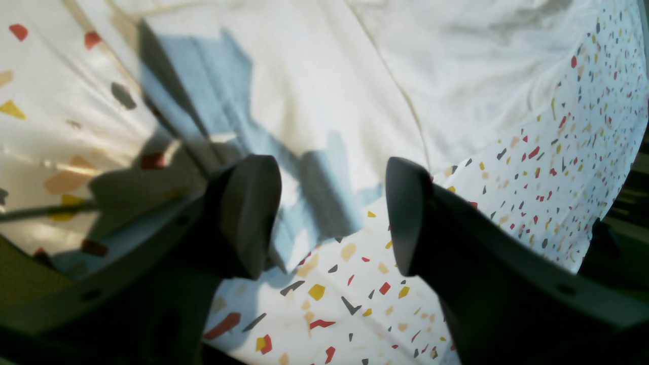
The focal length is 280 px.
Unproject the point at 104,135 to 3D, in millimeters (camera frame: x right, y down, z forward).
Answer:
(-90, -19, 113)

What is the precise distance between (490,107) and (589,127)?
241 millimetres

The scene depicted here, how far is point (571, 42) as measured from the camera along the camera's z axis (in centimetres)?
28.0

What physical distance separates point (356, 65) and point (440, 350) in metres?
0.319

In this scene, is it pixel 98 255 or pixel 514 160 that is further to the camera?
pixel 514 160

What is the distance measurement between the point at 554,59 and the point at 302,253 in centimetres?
30.8

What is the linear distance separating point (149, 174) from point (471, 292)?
0.434 ft

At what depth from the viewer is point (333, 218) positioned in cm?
18.6

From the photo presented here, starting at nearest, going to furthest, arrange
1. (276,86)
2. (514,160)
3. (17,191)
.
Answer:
(17,191) → (276,86) → (514,160)

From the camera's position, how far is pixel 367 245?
0.209 metres

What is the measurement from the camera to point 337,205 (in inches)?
7.31

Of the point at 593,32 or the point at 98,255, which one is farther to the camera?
the point at 593,32

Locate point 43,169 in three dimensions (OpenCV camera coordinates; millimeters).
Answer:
(-108, -5, 105)

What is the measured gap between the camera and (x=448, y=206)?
77mm

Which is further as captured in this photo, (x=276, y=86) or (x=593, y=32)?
(x=593, y=32)

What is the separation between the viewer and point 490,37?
220mm

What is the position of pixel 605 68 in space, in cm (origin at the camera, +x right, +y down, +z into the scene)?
(35.1, -14.4, 34.2)

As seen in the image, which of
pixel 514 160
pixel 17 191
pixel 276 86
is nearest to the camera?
pixel 17 191

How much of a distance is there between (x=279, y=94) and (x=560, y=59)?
0.303 m

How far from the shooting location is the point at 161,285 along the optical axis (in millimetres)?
63

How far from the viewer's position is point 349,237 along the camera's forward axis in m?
0.198

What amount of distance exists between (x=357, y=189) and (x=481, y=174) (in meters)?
0.144

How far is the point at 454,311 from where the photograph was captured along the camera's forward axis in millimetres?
74
